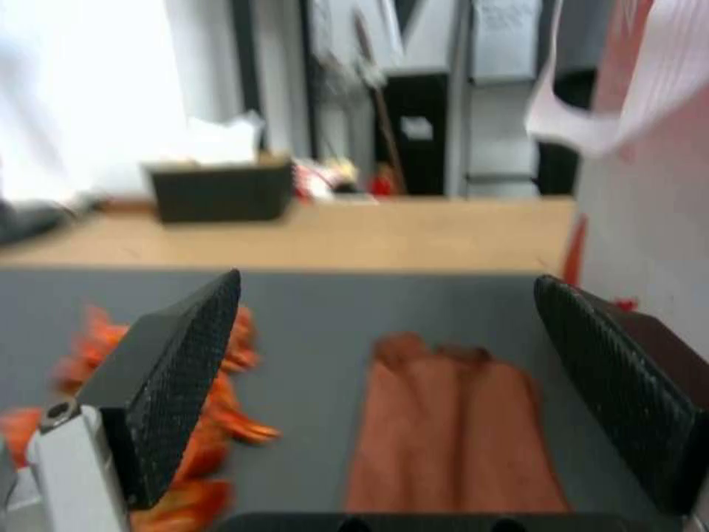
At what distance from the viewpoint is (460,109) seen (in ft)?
7.861

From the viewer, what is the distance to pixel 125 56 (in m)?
0.672

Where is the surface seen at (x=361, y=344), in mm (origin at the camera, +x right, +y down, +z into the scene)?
(7, 56, 351)

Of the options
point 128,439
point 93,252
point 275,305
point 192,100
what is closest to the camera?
point 128,439

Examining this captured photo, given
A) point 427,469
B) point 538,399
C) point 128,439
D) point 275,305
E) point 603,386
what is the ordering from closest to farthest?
point 128,439, point 603,386, point 427,469, point 538,399, point 275,305

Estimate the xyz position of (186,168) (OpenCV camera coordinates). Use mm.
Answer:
(-282, -125, 601)

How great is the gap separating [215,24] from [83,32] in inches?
9.47

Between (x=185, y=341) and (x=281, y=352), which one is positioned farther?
(x=281, y=352)

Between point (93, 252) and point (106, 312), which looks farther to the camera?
point (93, 252)

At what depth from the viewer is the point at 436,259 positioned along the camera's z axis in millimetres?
488

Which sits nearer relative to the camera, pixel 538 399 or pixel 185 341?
pixel 185 341

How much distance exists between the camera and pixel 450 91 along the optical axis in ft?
7.821

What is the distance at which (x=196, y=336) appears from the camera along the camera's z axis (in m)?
0.090

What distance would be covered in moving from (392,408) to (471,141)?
243.4 cm

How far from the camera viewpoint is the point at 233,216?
2.049 feet

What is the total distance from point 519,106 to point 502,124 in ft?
0.413

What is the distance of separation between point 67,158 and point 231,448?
763 millimetres

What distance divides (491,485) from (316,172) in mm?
1045

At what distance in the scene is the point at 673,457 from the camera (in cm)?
7.2

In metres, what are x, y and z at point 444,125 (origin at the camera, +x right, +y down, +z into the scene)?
(0.627, -0.741, 2.497)

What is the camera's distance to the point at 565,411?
273 millimetres

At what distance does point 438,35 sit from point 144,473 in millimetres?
2716

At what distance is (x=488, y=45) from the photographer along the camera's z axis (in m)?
2.178
